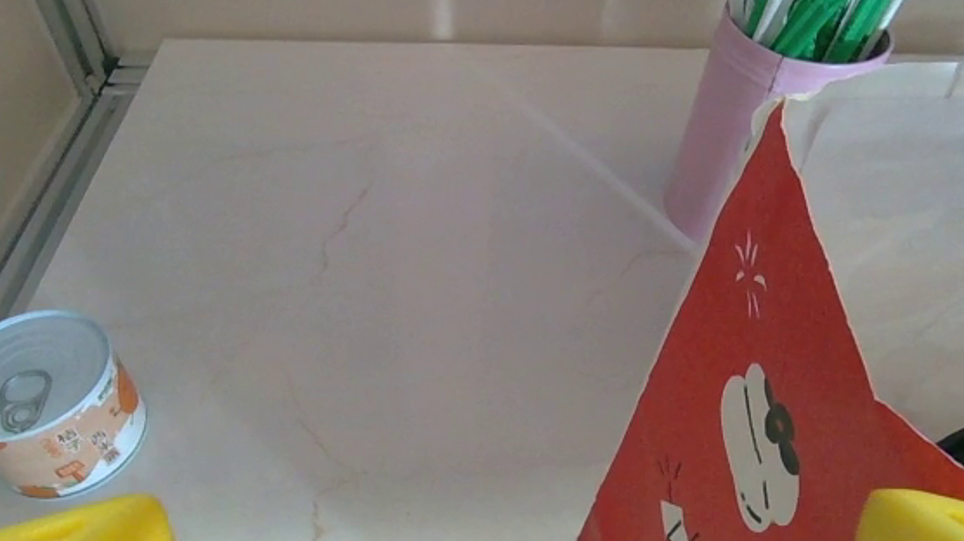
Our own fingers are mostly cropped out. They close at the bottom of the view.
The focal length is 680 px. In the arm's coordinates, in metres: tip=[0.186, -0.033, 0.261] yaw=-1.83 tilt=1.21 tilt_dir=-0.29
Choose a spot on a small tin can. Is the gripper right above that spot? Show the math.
Small tin can: at (44, 401)
Where the gripper would land: below the picture
Offset right in the picture: about -0.203 m
Offset up in the picture: about 0.136 m
Picture right, in the arm's axes = (cos(yaw), sin(yaw)) = (cos(-1.83), sin(-1.83)) = (-0.256, -0.967)
Picture up, in the arm's axes = (-sin(yaw), cos(yaw)) = (0.967, -0.256)
Move = offset right * picture right + offset up * picture up = -0.203 * (-0.256, -0.967) + 0.136 * (0.967, -0.256) = (0.183, 0.161) m
Target = tip + move = (0.186, -0.033) + (0.183, 0.161) = (0.369, 0.128) m
Length of the move = sqrt(0.183^2 + 0.161^2) = 0.244 m
Lined up (within 0.02 m)? 0.244 >= 0.02, so no
